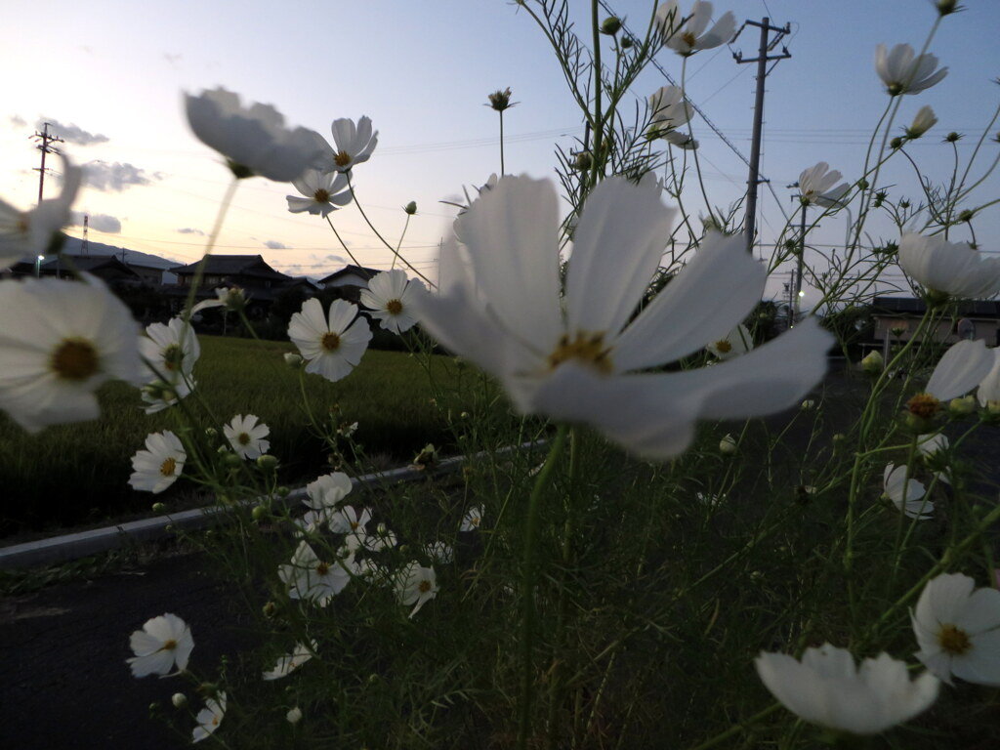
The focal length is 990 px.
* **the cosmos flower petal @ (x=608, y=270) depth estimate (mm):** 192
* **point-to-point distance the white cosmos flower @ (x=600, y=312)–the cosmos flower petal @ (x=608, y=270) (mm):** 8
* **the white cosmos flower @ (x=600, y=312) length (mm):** 74
